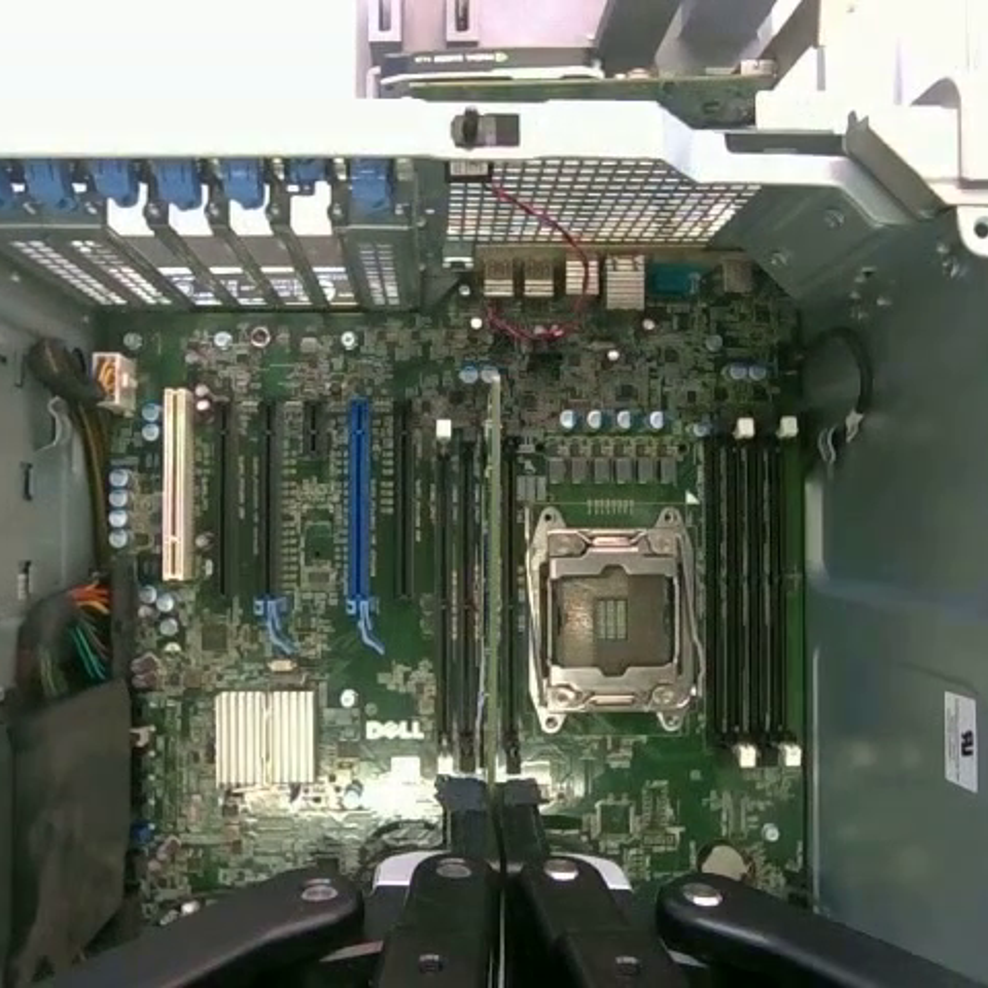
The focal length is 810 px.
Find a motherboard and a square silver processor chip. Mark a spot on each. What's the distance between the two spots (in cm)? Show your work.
Motherboard: at (439, 544), depth ≈ 37.2 cm
Square silver processor chip: at (612, 643), depth ≈ 37.2 cm
Gap across the image ≈ 9.1 cm
Depth gap = 37.2 - 37.2 = 0.0 cm
Total distance = √(gap across the image² + depth gap²) = √(9.1² + 0.0²) = 9.1 cm
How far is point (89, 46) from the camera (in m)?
0.40
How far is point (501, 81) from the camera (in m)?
0.32
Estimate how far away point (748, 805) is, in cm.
37.4
